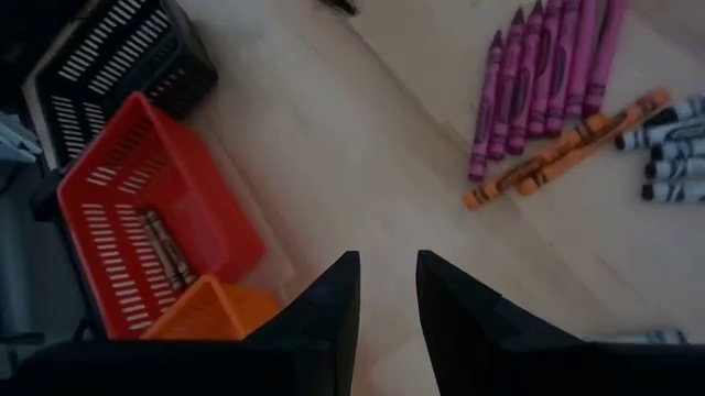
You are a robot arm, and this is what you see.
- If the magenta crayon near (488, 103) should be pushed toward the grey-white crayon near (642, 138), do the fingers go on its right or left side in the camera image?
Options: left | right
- left
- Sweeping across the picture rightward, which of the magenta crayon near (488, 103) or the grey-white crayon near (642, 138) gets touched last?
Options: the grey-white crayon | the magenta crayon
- the grey-white crayon
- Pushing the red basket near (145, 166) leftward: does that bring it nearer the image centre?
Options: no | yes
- no
